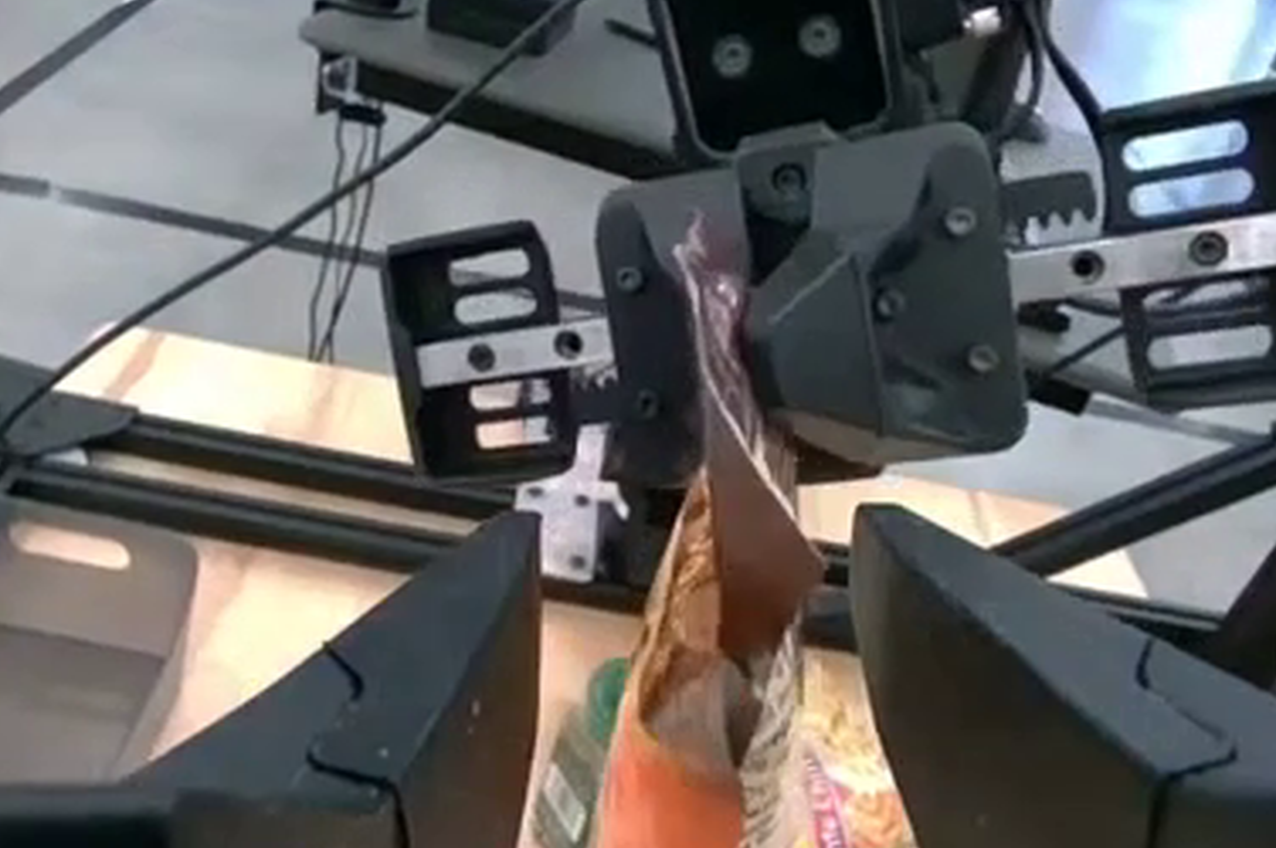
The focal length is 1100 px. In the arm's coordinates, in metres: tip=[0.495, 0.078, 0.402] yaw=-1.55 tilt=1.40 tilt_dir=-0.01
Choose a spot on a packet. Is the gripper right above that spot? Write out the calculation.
Packet: pixel (748, 819)
Going straight down, the gripper lands at: (647, 677)
Error right in the image: about 0.014 m
Error up in the image: about -0.005 m
Image right, in the arm's axes = (cos(yaw), sin(yaw)) = (cos(-1.55), sin(-1.55)) = (0.021, -1.000)
Image up, in the arm's axes = (-sin(yaw), cos(yaw)) = (1.000, 0.021)
Move = error right * image right + error up * image up = 0.014 * (0.021, -1.000) + (-0.005) * (1.000, 0.021) = (-0.005, -0.014) m
Goal = tip + move = (0.495, 0.078) + (-0.005, -0.014) = (0.490, 0.064) m
Length of the move = sqrt((-0.005)^2 + (-0.014)^2) = 0.015 m
Lined up (within 0.02 m)? 0.015 < 0.02, so yes
